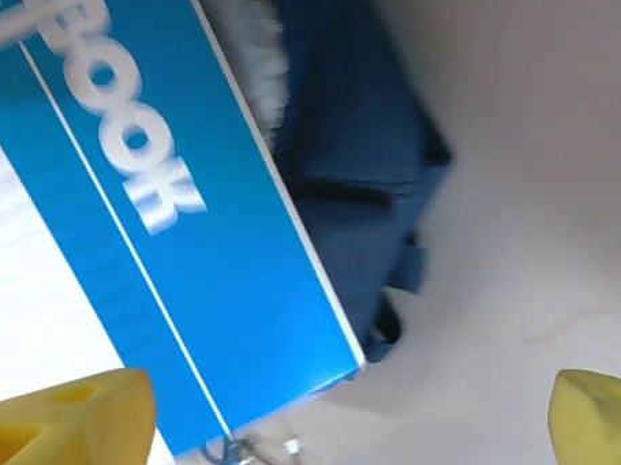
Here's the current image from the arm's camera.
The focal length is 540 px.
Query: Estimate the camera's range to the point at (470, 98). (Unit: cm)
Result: 22.3 cm.
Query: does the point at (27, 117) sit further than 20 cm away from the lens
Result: No.
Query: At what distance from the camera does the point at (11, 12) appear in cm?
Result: 13.4 cm.
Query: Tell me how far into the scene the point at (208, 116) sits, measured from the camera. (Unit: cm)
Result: 14.1 cm.
